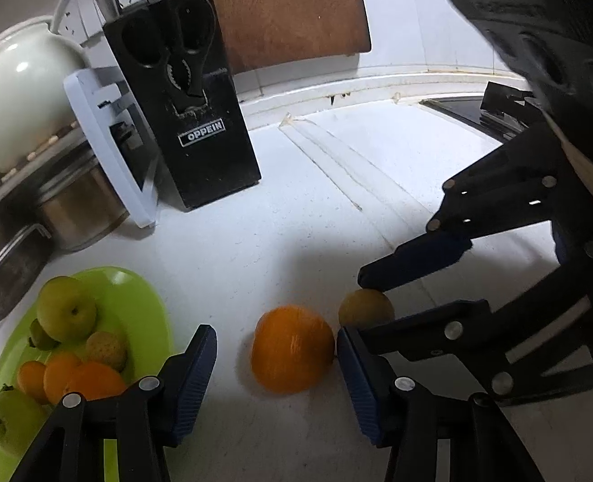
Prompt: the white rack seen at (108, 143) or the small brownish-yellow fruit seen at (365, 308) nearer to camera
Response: The small brownish-yellow fruit.

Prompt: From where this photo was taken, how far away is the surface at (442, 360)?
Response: About 0.119 metres.

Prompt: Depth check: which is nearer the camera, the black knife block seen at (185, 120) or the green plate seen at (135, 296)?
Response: The green plate.

